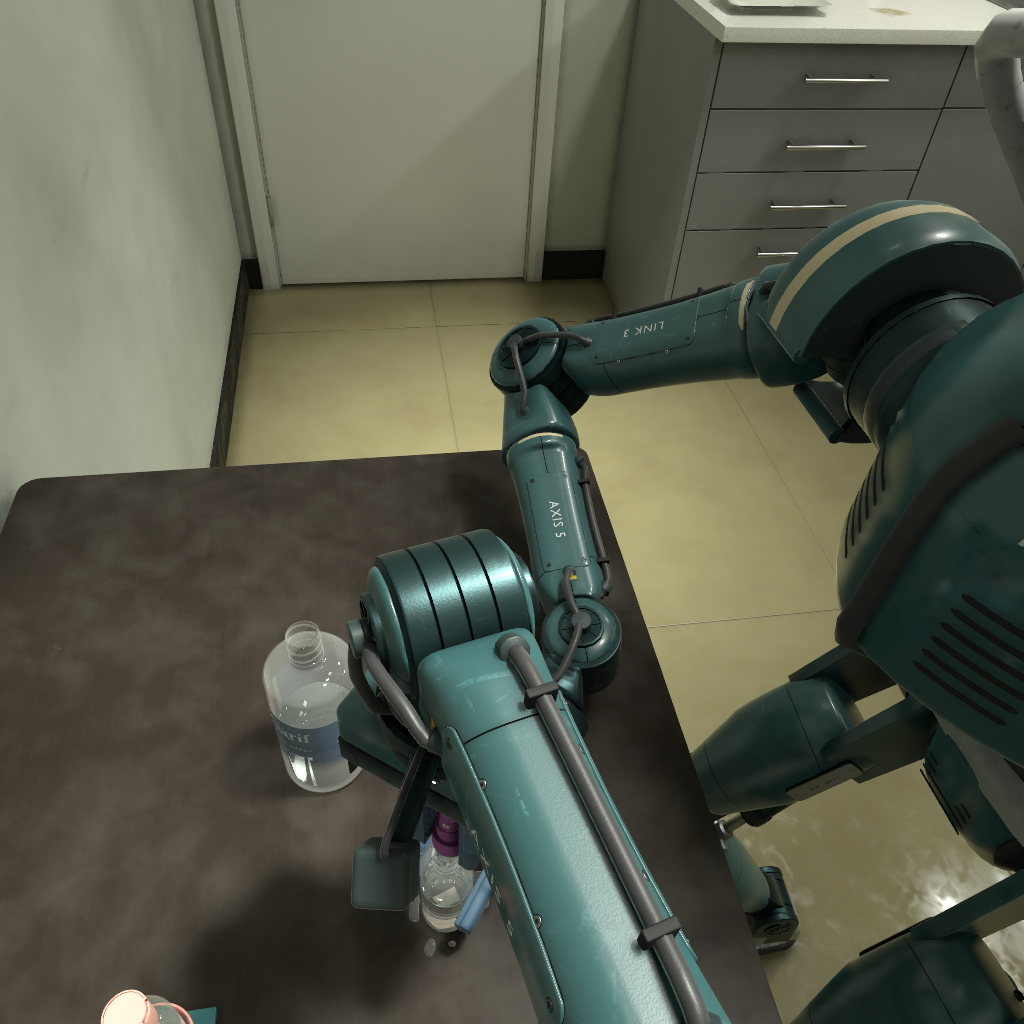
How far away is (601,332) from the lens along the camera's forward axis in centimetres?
76.4

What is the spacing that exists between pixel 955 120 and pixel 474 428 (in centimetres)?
138.9

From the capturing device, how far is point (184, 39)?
1952mm

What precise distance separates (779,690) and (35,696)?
0.721 m

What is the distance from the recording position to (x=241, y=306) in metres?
2.453

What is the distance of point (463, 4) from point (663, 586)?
1610mm

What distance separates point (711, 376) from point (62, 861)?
2.053 feet

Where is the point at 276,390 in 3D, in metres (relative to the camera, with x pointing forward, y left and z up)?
(2.266, 0.641, 0.331)

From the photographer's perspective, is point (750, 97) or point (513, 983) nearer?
point (513, 983)

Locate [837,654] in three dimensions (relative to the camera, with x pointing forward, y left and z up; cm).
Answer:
(88.2, -34.5, -15.1)

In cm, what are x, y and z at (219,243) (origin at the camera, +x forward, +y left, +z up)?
(221.7, 77.9, 71.5)

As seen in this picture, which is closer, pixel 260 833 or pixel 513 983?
pixel 513 983

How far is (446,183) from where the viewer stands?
251.3 centimetres

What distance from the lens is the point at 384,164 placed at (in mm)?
2445

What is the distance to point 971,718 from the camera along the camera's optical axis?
1.537ft

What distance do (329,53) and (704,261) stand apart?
1.143 m

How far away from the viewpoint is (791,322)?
23.44 inches

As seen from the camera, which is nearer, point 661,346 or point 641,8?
point 661,346

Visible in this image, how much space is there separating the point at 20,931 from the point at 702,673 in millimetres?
1314

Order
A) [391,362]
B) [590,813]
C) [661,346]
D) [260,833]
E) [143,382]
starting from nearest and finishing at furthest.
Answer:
[590,813]
[260,833]
[661,346]
[143,382]
[391,362]

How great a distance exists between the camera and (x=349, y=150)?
240.2cm

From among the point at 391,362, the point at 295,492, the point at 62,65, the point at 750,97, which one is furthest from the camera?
the point at 391,362

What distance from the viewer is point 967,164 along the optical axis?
2096 millimetres
